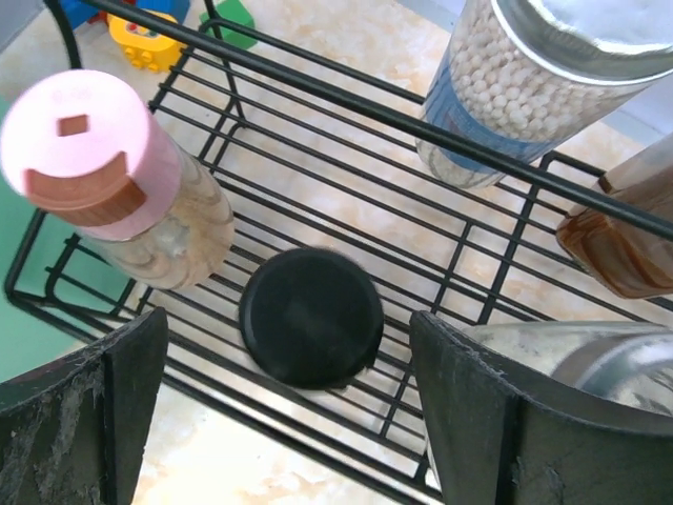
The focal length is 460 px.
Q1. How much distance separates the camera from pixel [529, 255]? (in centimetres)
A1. Approx. 39.0cm.

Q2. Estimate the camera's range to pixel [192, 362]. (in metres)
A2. Approx. 0.358m.

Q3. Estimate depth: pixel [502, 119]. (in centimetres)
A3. Approx. 15.3cm.

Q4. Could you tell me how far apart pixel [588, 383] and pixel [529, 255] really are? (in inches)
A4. Approx. 11.0in.

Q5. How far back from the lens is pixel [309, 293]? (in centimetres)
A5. Approx. 12.5cm.

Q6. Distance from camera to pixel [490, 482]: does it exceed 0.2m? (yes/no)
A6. No.

